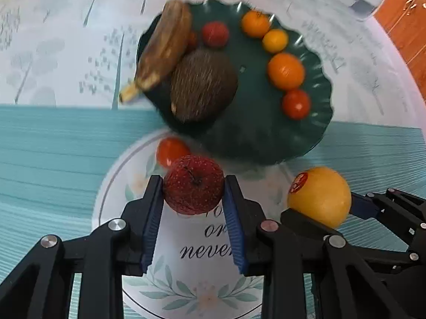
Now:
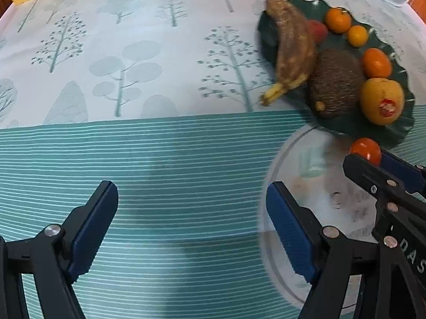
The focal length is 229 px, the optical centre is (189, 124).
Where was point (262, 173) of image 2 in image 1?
[106, 166]
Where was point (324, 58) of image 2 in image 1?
[186, 59]
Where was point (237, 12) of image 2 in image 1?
[145, 13]
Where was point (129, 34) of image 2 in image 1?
[47, 31]
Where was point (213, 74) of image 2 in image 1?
[95, 71]
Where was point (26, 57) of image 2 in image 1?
out of view
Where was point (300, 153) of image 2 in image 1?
[152, 153]
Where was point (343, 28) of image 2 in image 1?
[258, 32]
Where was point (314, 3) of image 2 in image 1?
[237, 7]
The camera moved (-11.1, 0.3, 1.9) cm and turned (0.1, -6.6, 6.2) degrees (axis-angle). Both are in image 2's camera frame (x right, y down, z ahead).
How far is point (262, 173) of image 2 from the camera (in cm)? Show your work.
Match in image 1: (106, 166)
Lens distortion: too large to triangulate
Depth ~ 18.8 cm
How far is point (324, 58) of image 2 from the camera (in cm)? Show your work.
Match in image 1: (186, 59)
Lens distortion: too large to triangulate
Depth ~ 17.9 cm
